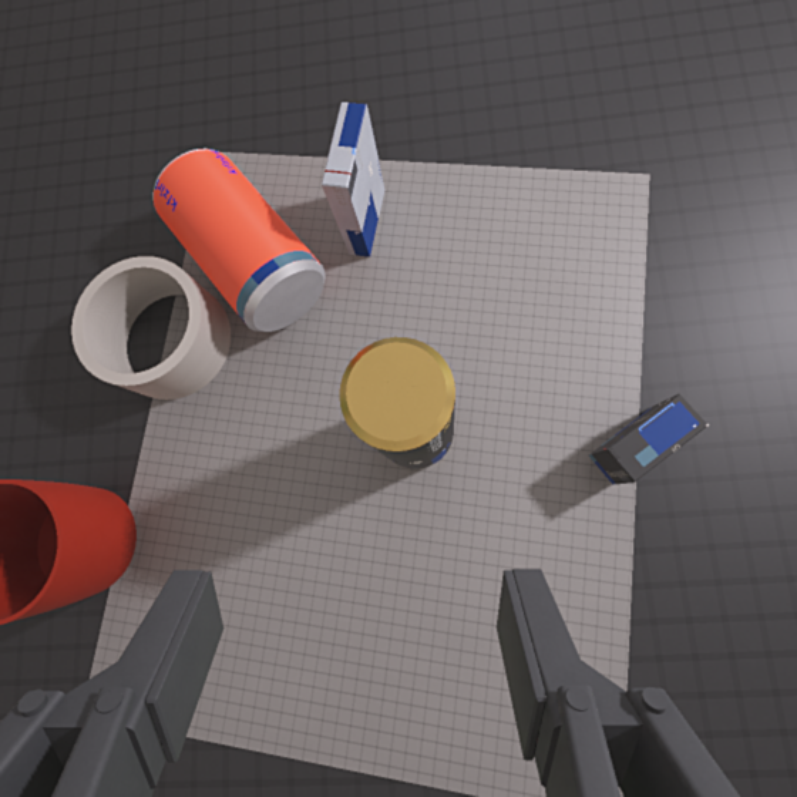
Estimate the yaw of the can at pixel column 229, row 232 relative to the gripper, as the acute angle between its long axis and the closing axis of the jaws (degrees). 51 deg
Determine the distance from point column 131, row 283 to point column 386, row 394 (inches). 9.8 inches
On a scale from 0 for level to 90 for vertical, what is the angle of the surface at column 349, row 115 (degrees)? 0 deg
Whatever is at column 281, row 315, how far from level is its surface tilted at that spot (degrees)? 90 deg
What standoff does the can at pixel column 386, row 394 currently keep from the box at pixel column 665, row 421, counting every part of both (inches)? 3.6 inches
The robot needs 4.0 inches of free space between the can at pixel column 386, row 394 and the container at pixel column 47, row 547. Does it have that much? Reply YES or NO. YES
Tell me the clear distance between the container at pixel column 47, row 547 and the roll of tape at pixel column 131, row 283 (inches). 2.8 inches
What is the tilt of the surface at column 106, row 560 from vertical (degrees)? 3 deg
